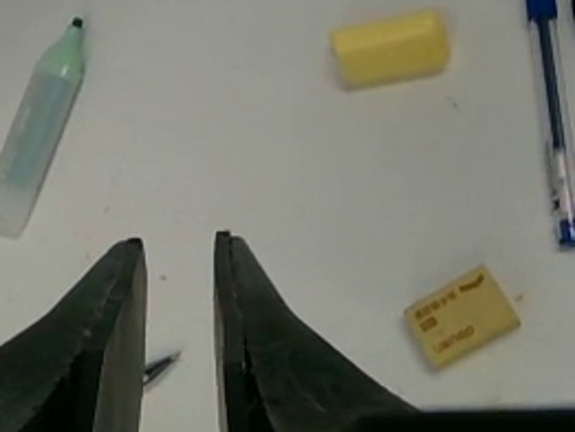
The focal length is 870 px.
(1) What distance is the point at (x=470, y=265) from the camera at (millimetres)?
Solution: 314 mm
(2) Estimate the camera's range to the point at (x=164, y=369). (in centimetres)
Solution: 34.4 cm
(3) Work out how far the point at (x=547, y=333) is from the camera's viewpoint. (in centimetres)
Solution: 30.0 cm
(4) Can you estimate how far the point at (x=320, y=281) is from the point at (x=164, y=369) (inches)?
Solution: 2.8 in
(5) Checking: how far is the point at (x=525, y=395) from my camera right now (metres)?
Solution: 0.298 m
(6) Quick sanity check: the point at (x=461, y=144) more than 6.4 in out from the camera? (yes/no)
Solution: yes
